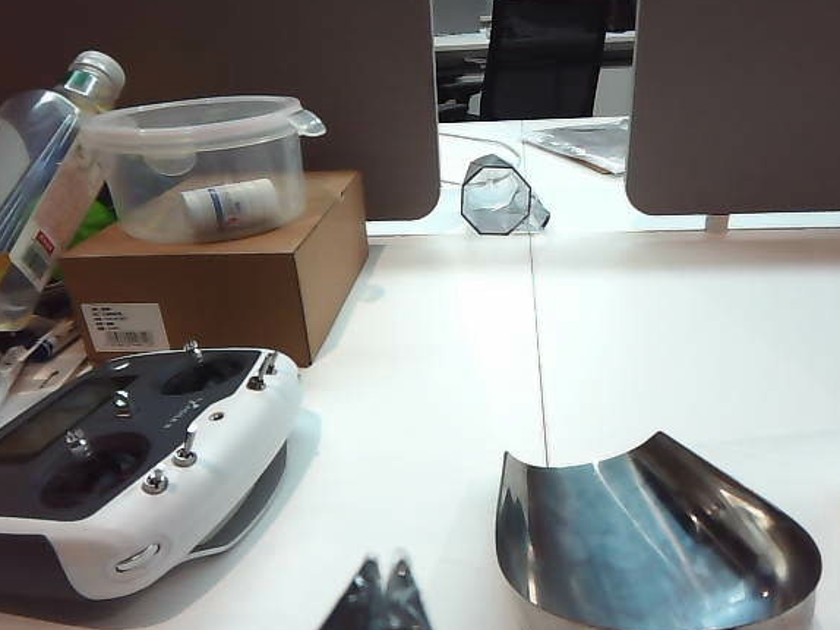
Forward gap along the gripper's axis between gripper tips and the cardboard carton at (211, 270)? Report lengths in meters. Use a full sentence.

Depth-wise, along the approach, the cardboard carton at (211, 270) lies in front of the fingers by 0.357 m.

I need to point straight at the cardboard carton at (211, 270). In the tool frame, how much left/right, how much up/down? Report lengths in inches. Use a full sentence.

In gripper coordinates, pointing the fingers straight at the cardboard carton at (211, 270) calls for a shift of 6.4 in left and 4.5 in down.

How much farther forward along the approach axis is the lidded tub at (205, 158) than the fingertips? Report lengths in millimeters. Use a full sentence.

Along where the gripper points, the separation between its tips and the lidded tub at (205, 158) is 388 mm.

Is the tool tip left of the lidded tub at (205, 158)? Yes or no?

No

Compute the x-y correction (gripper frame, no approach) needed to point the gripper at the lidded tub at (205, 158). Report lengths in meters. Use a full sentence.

The alignment correction needed for the lidded tub at (205, 158) in the gripper's frame is 0.163 m left and 0.044 m down.

